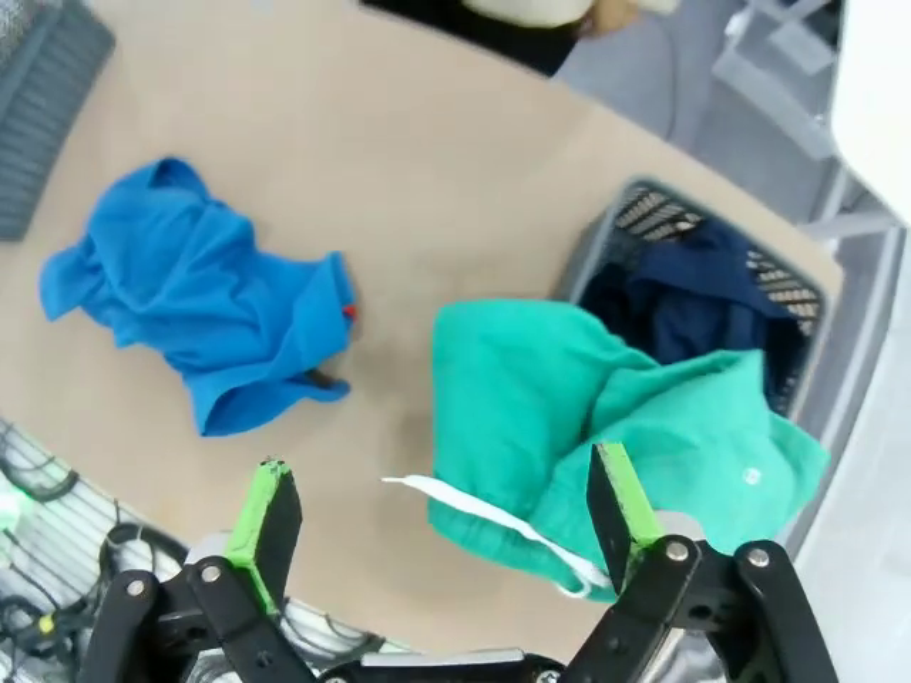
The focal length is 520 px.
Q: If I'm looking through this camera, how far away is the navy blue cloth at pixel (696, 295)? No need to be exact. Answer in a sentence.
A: The camera is 14in from the navy blue cloth at pixel (696, 295).
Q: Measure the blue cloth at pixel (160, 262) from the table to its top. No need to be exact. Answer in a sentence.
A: It stands 4in high.
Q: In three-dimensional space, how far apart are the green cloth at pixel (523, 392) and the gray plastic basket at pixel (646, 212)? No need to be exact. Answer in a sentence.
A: It's about 8in.
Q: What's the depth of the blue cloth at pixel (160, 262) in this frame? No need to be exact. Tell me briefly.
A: 16in from the camera.
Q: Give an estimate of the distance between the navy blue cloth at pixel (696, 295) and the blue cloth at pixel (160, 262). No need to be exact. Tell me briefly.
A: Just about 17in.
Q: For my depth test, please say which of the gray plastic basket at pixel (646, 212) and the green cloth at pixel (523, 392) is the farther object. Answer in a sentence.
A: The gray plastic basket is more distant.
